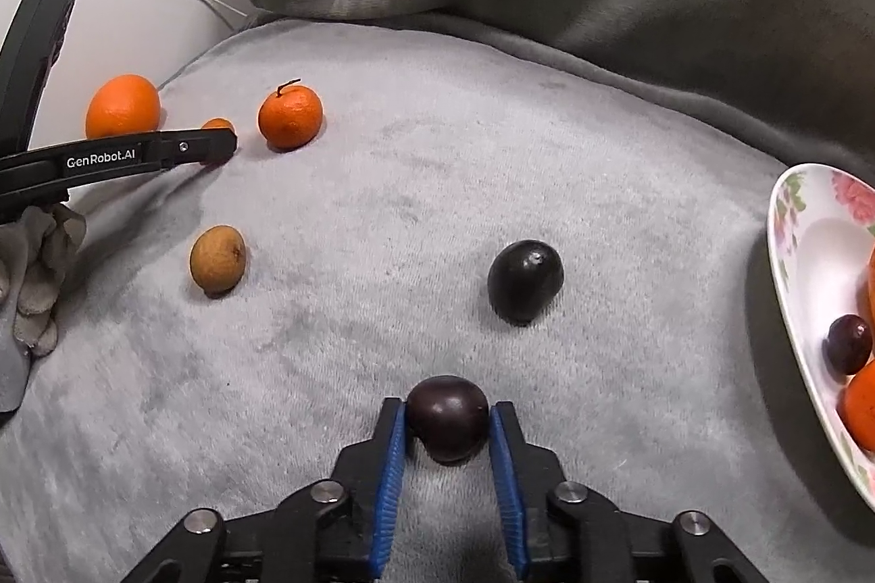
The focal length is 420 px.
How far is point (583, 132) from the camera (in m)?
0.191
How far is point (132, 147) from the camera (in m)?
0.130
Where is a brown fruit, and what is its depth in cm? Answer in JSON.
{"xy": [216, 260], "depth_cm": 14.6}
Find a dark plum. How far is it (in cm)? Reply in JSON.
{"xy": [528, 269], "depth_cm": 12.8}
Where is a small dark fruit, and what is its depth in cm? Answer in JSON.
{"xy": [445, 407], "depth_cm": 11.2}
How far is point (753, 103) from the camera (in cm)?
17.6
